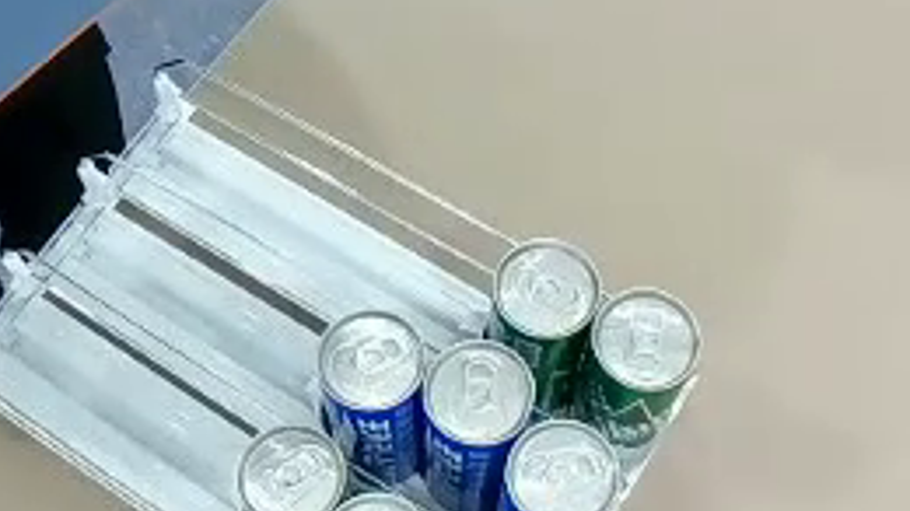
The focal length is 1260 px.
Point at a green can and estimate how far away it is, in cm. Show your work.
Pixel: (645, 348)
Endpoints: (590, 342), (679, 391)
Size in the image = √((679 − 590)² + (391 − 342)²) = 102 px
Physical size ≈ 4.8 cm
Depth = focal length × physical size ÷ size in the image = 1260 × 4.8 ÷ 102 = 59.3 cm
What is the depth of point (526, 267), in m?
0.60
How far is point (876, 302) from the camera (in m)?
0.73
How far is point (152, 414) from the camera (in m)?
0.72
